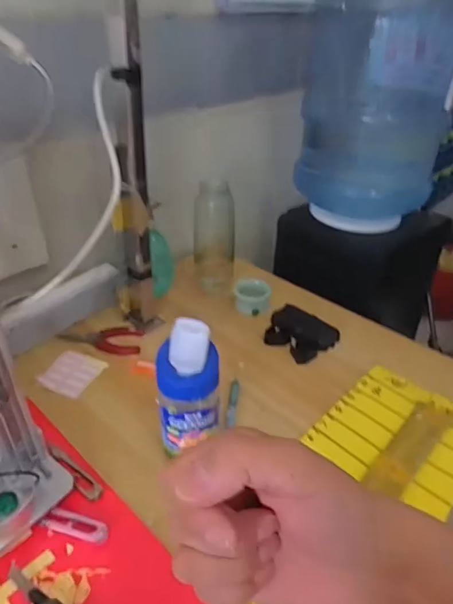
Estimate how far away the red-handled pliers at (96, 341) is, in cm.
69.4
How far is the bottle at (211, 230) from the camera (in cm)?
77.9
